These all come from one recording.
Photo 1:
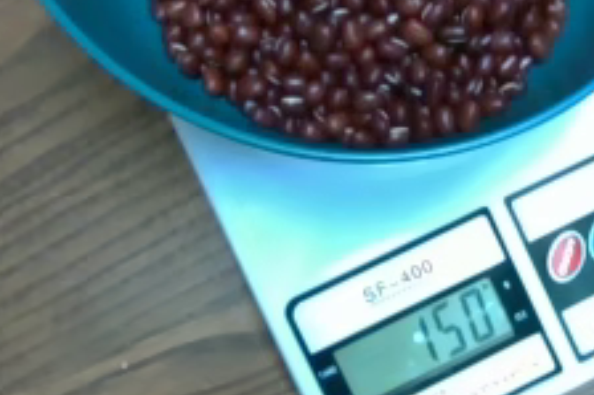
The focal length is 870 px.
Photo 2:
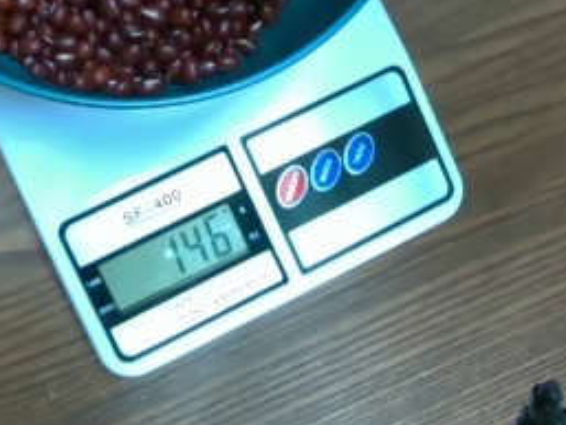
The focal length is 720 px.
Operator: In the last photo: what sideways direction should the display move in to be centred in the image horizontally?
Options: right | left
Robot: right
